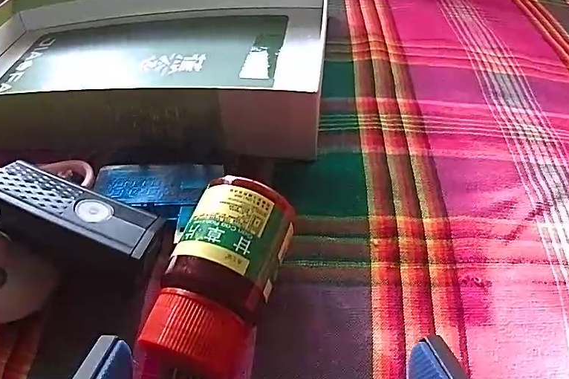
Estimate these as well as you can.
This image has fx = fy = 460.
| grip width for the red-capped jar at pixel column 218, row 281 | 0.03 metres. |
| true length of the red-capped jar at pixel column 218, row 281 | 0.06 metres. |
